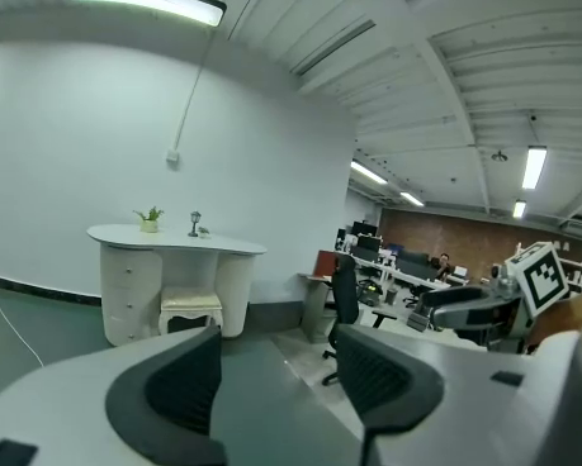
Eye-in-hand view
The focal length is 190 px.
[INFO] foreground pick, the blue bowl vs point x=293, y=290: no blue bowl in this image
[INFO] d(point x=301, y=393, point x=341, y=143): 8.8 ft
